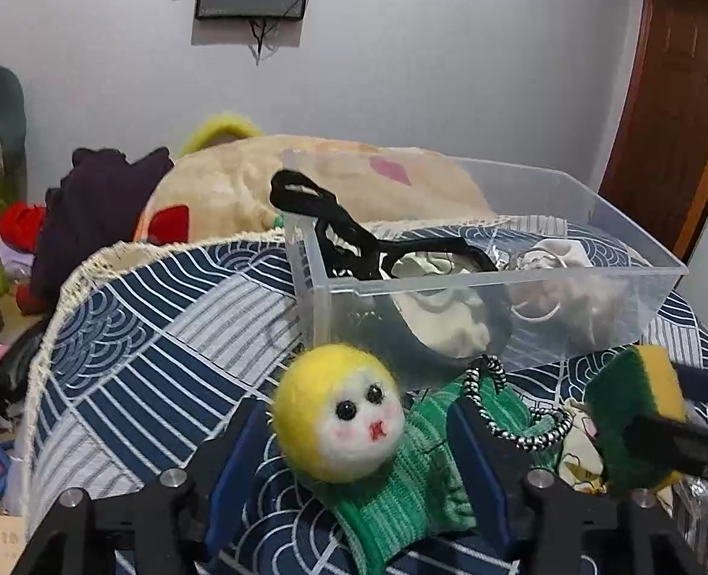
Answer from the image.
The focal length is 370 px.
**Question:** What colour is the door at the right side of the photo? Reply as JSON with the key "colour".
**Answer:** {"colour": "brown"}

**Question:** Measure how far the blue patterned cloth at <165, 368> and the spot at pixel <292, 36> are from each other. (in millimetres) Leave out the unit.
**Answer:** 1436

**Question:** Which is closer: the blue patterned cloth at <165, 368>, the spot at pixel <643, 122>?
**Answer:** blue patterned cloth at <165, 368>

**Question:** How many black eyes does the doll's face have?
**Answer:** Two

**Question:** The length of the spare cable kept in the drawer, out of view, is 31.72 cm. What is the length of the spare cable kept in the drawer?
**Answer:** 31.72 cm

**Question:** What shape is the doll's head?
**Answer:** Round, like a ball

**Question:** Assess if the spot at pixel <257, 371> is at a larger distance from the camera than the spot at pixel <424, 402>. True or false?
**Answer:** True.

